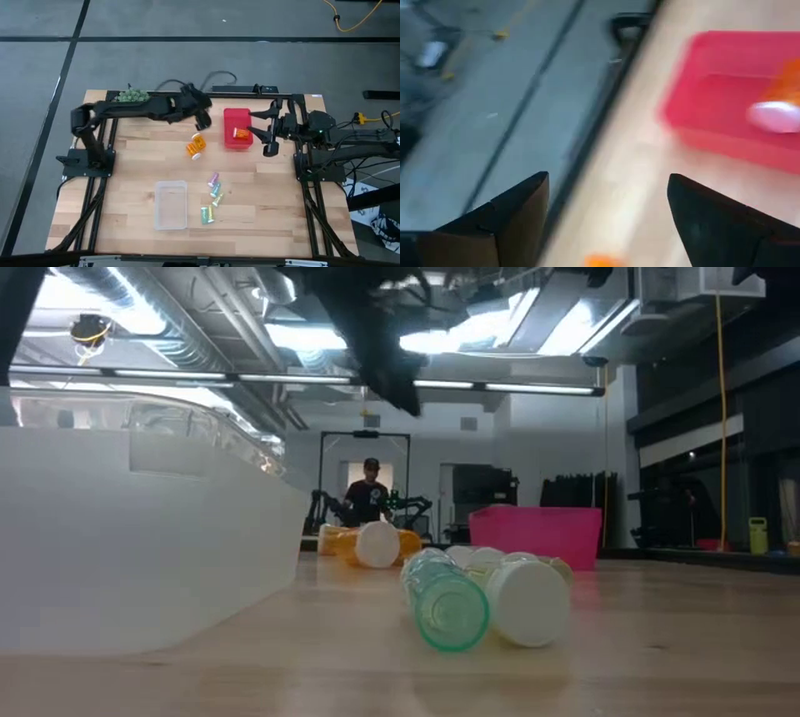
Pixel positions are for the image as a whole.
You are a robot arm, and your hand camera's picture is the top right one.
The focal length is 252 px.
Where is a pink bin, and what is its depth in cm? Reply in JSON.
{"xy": [708, 123], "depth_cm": 31.3}
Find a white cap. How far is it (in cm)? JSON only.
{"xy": [781, 117], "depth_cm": 25.5}
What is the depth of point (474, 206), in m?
1.663
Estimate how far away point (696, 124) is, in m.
0.320
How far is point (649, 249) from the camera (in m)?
0.291
